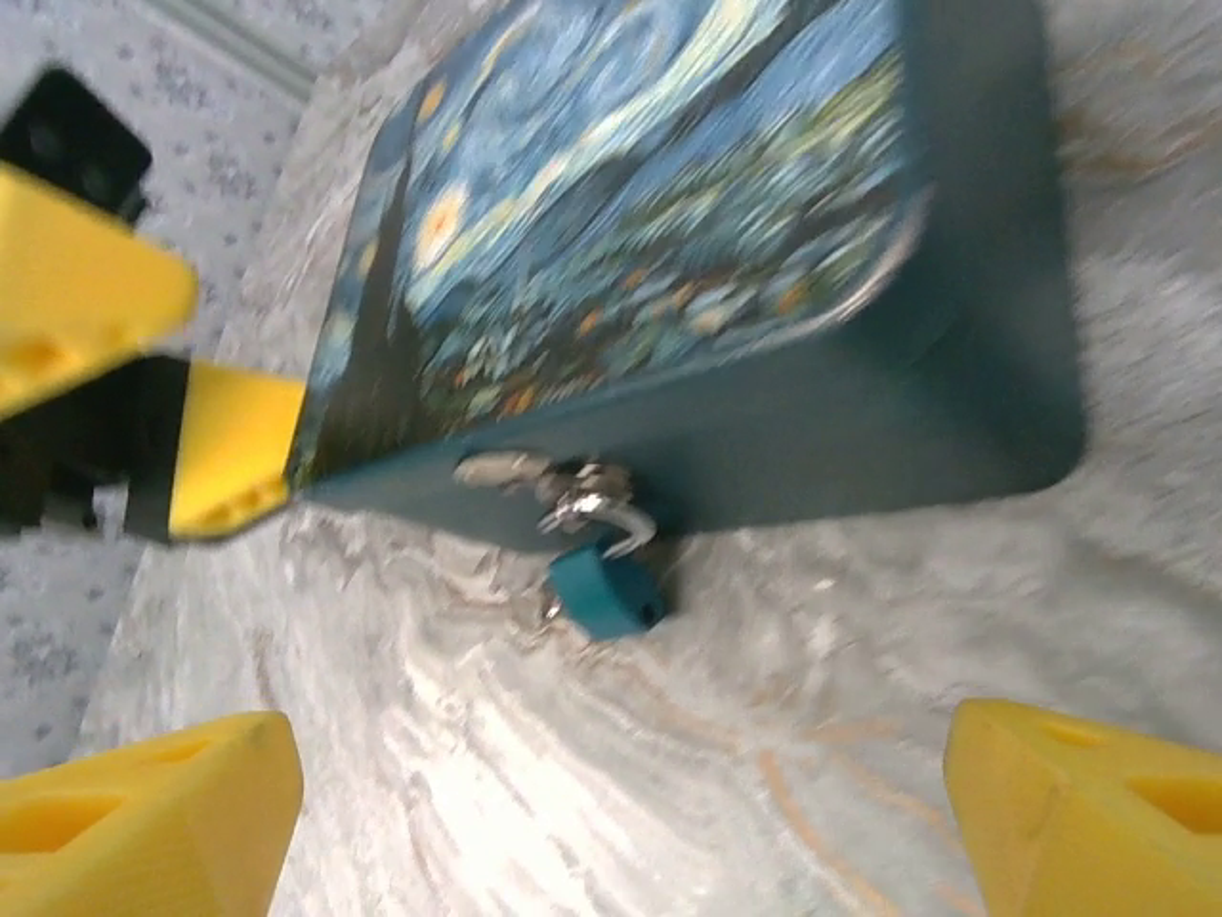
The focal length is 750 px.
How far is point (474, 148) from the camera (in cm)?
17.3
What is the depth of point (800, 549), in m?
0.165
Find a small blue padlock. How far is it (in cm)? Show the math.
Pixel: (608, 583)
Endpoints: (557, 602), (656, 579)
Size in the image = sqrt((656 - 557)^2 + (602 - 579)^2) = 102 px
Physical size: about 2.5 cm
Depth = focal length * physical size / size in the image = 750 * 2.5 / 102 = 18.4 cm
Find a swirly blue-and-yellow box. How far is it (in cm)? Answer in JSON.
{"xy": [631, 211], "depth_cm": 11.9}
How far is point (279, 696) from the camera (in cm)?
33.4
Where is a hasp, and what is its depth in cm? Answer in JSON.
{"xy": [573, 488], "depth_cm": 14.7}
